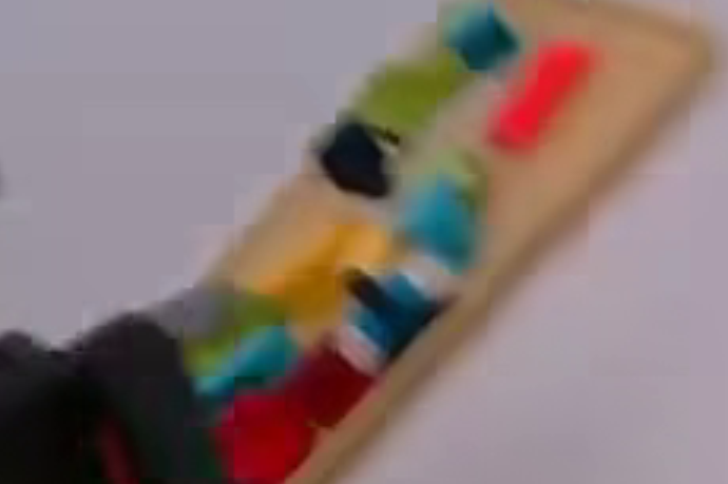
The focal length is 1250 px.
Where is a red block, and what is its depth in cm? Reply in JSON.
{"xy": [561, 64], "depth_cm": 62.5}
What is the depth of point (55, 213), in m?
0.83
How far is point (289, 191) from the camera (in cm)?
79.7
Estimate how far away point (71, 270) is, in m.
0.85
